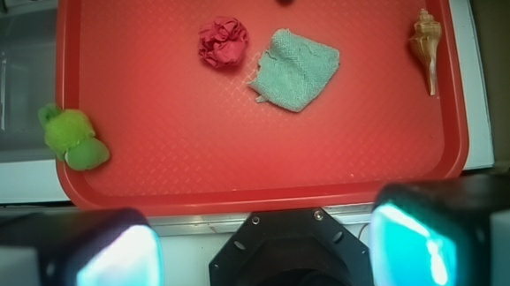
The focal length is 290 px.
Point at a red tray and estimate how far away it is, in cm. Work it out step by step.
Position in the image: (265, 191)
Opposite edges: (56, 77), (457, 52)
Size in pixels = sqrt((457 - 56)**2 + (77 - 52)**2) = 402 px
Physical size ~ 41.5 cm
Distance from the camera = focal length * physical size / size in pixels = 290 * 41.5 / 402 = 29.9 cm
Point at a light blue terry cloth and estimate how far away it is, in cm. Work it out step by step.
Position in the image: (294, 70)
Opposite edges: (279, 106), (310, 39)
Size in pixels = sqrt((310 - 279)**2 + (106 - 39)**2) = 74 px
Physical size ~ 7.5 cm
Distance from the camera = focal length * physical size / size in pixels = 290 * 7.5 / 74 = 29.4 cm
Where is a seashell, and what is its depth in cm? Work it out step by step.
Position in the image: (427, 48)
Opposite edges: (412, 50), (436, 53)
Size in pixels = sqrt((436 - 412)**2 + (53 - 50)**2) = 24 px
Physical size ~ 2.4 cm
Distance from the camera = focal length * physical size / size in pixels = 290 * 2.4 / 24 = 29.0 cm
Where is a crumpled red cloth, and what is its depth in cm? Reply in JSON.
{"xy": [223, 42], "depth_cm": 29.0}
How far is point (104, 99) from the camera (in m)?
0.300
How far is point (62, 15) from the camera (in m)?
0.293
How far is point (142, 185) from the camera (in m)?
0.293
